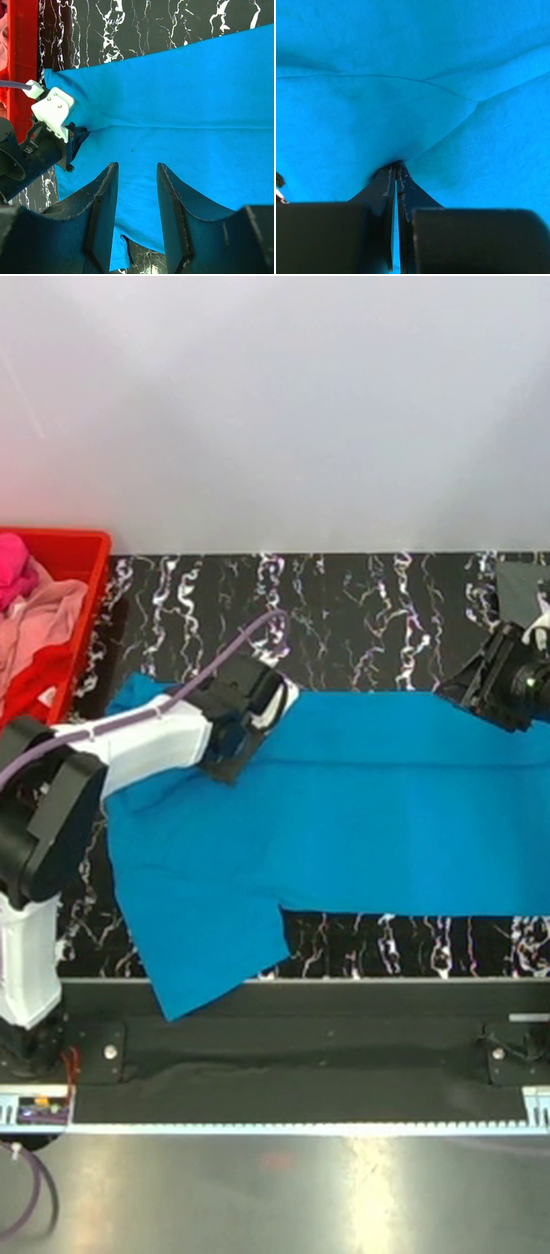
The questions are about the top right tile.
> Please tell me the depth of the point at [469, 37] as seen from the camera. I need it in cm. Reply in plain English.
The camera sees the point at [469, 37] at a depth of 10.5 centimetres.
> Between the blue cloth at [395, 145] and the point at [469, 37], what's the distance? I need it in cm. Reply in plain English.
From the blue cloth at [395, 145] to the point at [469, 37] it is 7.5 centimetres.
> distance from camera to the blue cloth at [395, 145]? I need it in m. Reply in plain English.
The blue cloth at [395, 145] lies at roughly 0.143 metres from the camera.
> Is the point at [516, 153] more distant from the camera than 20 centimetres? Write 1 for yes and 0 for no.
0
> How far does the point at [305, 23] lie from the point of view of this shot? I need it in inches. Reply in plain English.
Seen from the camera, the point at [305, 23] lies at a depth of 4.7 inches.
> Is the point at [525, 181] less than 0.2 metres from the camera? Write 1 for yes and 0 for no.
1
